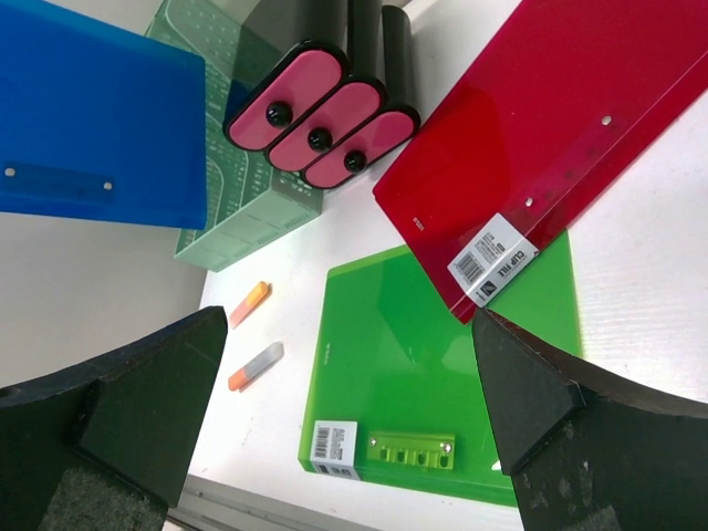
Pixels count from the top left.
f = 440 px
[INFO] the green folder at (394, 373) fingertip range (inches): 12.1
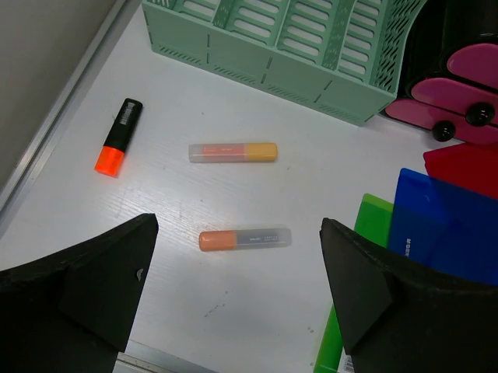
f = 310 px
[INFO] the green folder at (372, 224) fingertip range (inches): 13.1
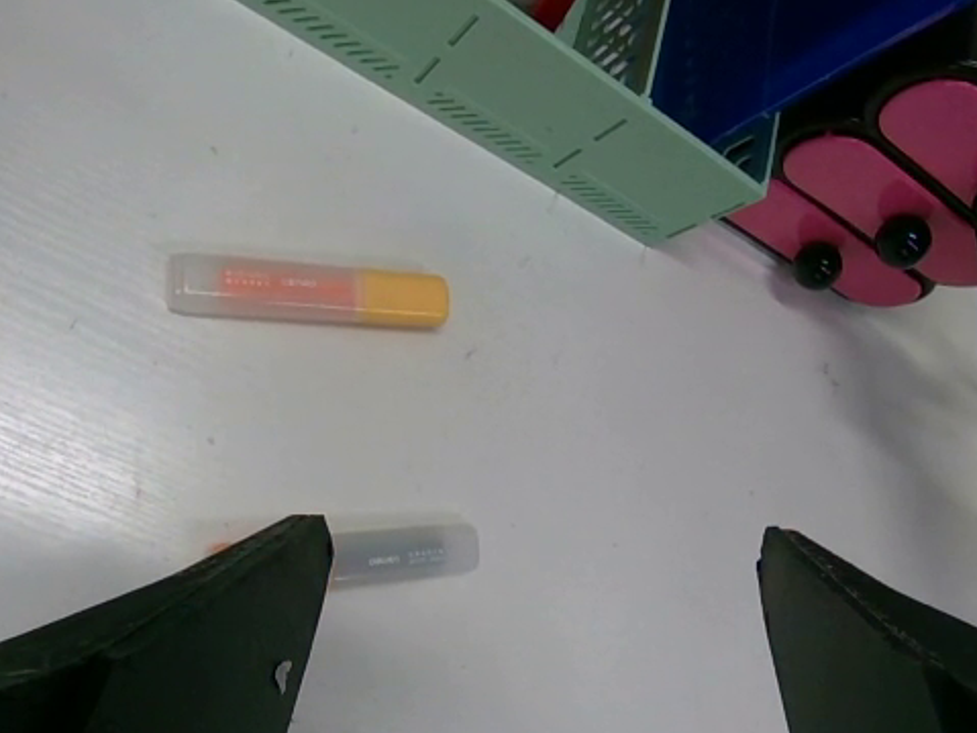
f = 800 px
[INFO] the mint-green rack at (423, 23) fingertip range (inches): 10.6
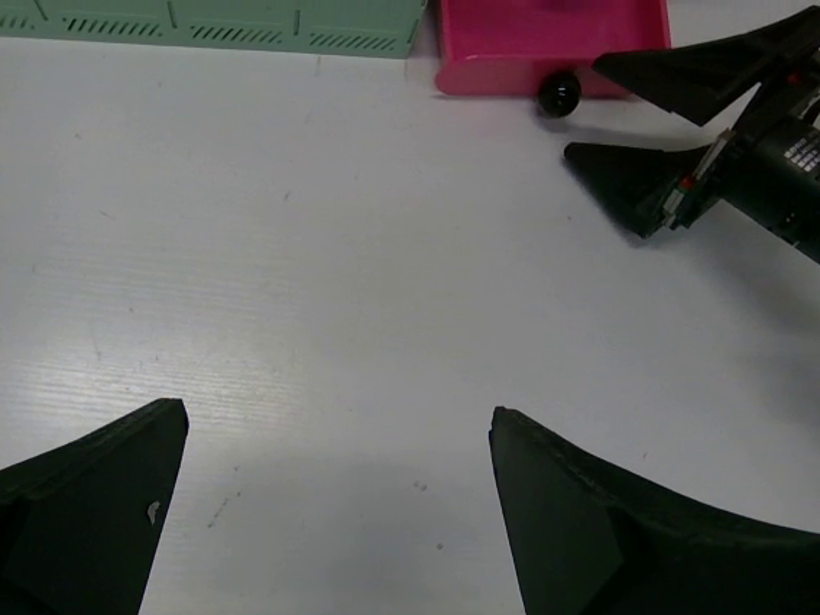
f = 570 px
[INFO] the round black knob at (561, 90) fingertip range (inches): 13.6
